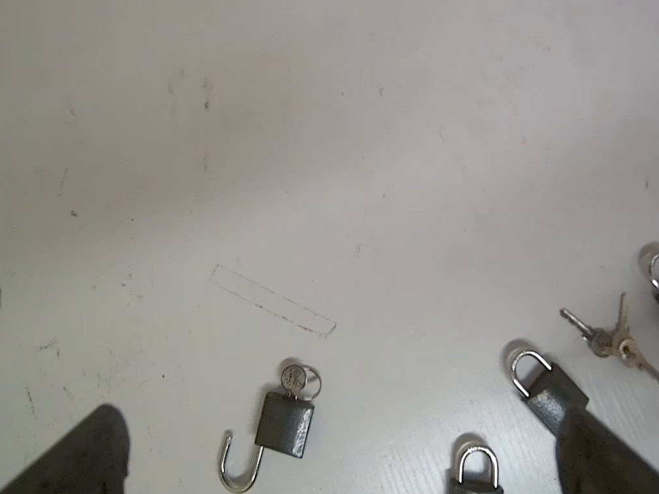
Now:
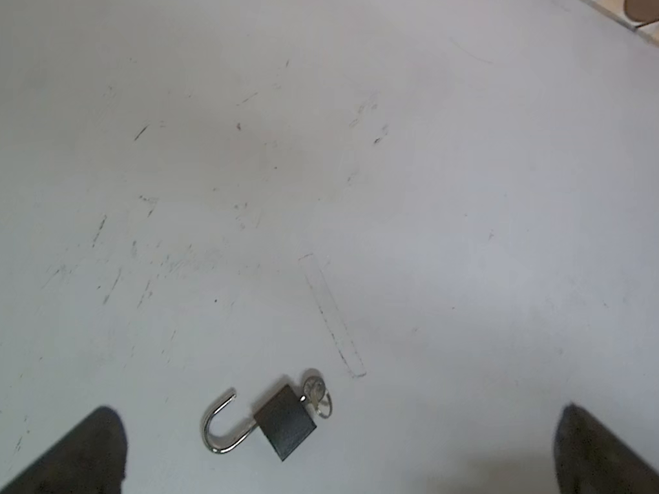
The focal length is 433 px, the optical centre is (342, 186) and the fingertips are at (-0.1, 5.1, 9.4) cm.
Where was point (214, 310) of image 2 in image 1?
[167, 384]
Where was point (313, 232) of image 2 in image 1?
[205, 245]
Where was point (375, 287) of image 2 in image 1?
[295, 242]
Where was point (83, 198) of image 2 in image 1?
out of view
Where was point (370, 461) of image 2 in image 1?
[386, 390]
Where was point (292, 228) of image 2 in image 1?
[185, 257]
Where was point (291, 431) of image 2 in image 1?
[294, 428]
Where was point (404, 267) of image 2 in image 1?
[311, 199]
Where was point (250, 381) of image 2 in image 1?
[237, 414]
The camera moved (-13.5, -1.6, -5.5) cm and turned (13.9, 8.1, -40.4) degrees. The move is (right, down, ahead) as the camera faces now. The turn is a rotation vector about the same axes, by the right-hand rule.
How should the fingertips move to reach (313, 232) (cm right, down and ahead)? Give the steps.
Match in image 1: (205, 245)
Lens distortion: small
With the camera's turn undone = (205, 245) rotated by (-13.9, -8.1, 40.4) degrees = (89, 217)
Disparity in x = 89 - 313 = -224 px
Pixels from centre = 89 - 342 = -253 px
Depth = (focal length · move right - pixels from centre · move ahead) / disparity = (433 · (-13.5) - (-253) · (-5.5)) / (-224) = (-5845.5 - 1391.5) / (-224) = -7237 / (-224) = 32.3 cm
Right of the camera ≈ -2.2 cm
Down from the camera ≈ 3.2 cm
Offset = (right, down, depth) - fingertips = (-2.2, 3.2, 32.3) - (-0.1, 5.1, 9.4) = (-2.1, -1.9, 22.9) cm
Between the fingers? no
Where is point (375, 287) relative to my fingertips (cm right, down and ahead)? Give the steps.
Match in image 1: (295, 242)
Lens distortion: small
With the camera's turn undone = (295, 242) rotated by (-13.9, -8.1, 40.4) degrees = (167, 278)
Disparity in x = 167 - 375 = -208 px
Pixels from centre = 167 - 342 = -175 px
Depth = (focal length · move right - pixels from centre · move ahead) / disparity = (433 · (-13.5) - (-175) · (-5.5)) / (-208) = (-5845.5 - 962.5) / (-208) = -6808 / (-208) = 32.7 cm
Right of the camera ≈ 2.4 cm
Down from the camera ≈ 7.1 cm
Offset = (right, down, depth) - fingertips = (2.4, 7.1, 32.7) - (-0.1, 5.1, 9.4) = (2.5, 2.0, 23.3) cm
Between the fingers? no
